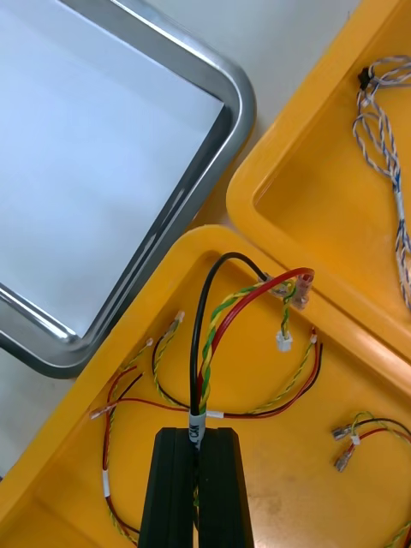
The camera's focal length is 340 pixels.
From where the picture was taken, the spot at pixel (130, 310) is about 8.0 inches away.
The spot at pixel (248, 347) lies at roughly 10.5 inches from the camera.
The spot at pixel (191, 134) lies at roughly 9.8 inches from the camera.
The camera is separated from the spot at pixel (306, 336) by 10.3 inches.
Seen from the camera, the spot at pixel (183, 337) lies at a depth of 10.6 inches.
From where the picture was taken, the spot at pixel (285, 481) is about 10.8 inches away.
